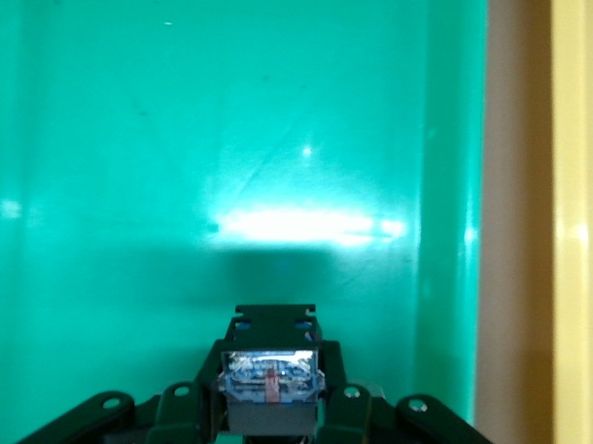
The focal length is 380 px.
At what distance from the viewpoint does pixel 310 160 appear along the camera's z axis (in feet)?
0.64

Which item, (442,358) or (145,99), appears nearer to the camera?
(442,358)

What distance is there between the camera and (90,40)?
199mm

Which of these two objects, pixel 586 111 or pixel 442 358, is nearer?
pixel 442 358

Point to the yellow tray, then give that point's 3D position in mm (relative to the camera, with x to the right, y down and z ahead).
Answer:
[578, 235], at (128, 6, 166)

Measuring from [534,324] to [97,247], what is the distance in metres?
0.22

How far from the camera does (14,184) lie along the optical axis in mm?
194

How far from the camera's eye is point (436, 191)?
0.19m

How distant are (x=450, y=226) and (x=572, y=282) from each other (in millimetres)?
58

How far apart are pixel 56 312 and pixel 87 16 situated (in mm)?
155

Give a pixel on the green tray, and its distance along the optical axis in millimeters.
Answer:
[233, 138], 196 millimeters

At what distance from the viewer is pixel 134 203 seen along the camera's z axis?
19.4cm

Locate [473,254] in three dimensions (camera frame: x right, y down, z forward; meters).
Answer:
(0.081, 0.015, 0.170)

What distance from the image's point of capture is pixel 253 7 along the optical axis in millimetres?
201

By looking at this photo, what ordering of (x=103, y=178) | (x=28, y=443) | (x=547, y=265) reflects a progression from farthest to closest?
(x=103, y=178), (x=547, y=265), (x=28, y=443)

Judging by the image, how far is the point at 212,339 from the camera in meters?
0.19

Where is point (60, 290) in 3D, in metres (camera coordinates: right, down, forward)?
(-0.119, 0.035, 0.191)

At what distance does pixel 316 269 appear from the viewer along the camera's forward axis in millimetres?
192

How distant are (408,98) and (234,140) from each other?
0.09 m
